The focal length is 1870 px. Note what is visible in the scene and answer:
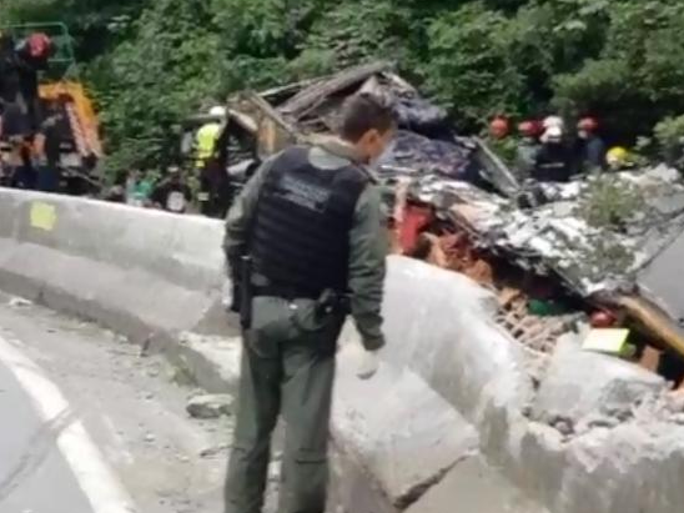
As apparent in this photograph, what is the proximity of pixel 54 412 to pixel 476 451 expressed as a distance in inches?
162

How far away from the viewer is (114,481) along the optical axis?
29.0 ft

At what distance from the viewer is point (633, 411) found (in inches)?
237

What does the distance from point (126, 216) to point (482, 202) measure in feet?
9.49

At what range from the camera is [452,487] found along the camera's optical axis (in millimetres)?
6827

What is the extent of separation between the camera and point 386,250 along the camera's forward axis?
7.17 m

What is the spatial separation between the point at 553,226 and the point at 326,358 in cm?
344

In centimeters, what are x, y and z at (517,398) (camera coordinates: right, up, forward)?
(62, -51, 664)

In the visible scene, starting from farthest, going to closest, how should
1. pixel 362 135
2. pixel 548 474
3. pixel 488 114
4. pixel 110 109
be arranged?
pixel 110 109, pixel 488 114, pixel 362 135, pixel 548 474

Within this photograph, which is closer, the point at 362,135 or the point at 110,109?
the point at 362,135

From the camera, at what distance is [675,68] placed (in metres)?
17.1

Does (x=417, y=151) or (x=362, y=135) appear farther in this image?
(x=417, y=151)

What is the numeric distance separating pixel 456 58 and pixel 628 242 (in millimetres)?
12935

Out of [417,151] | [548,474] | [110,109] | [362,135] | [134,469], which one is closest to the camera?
[548,474]

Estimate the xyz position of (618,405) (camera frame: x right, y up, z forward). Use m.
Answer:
(0.90, -0.49, 6.10)

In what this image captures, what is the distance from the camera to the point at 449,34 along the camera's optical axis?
22539 millimetres

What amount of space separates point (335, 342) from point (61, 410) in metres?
3.64

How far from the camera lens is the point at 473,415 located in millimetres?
7120

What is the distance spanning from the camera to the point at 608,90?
19.1 m

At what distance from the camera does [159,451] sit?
31.5 ft

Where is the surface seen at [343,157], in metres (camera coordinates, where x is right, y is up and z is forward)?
(0.01, 0.38, 7.17)

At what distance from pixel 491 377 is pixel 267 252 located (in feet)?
3.25

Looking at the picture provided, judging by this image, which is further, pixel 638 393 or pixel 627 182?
pixel 627 182
